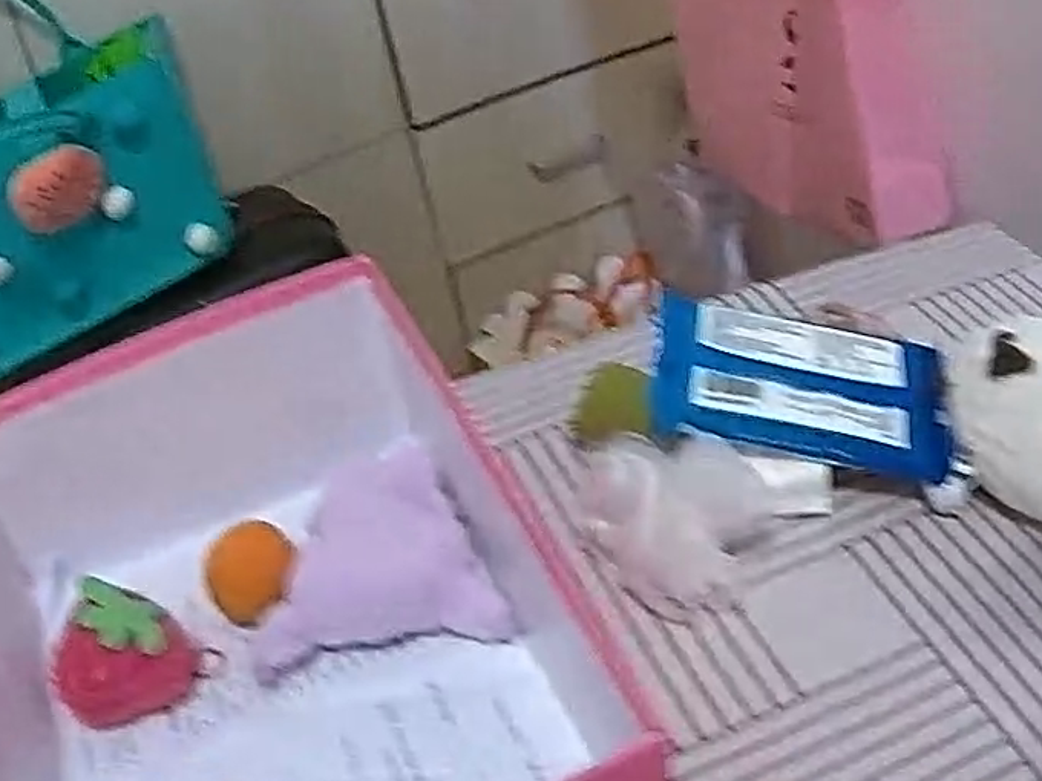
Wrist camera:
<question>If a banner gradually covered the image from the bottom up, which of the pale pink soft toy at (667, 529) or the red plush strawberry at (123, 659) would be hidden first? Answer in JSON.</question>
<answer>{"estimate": "the red plush strawberry"}</answer>
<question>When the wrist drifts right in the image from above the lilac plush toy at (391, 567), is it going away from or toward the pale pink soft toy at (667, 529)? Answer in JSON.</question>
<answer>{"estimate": "toward"}</answer>
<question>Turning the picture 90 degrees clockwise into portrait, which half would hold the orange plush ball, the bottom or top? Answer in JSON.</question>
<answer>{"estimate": "top"}</answer>
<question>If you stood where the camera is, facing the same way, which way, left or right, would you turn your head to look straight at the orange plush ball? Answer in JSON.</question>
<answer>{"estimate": "left"}</answer>
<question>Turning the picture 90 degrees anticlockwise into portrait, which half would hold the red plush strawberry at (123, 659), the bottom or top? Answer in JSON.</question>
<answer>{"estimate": "bottom"}</answer>
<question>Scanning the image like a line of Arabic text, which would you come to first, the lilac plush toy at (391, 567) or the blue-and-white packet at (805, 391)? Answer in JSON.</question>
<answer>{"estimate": "the blue-and-white packet"}</answer>
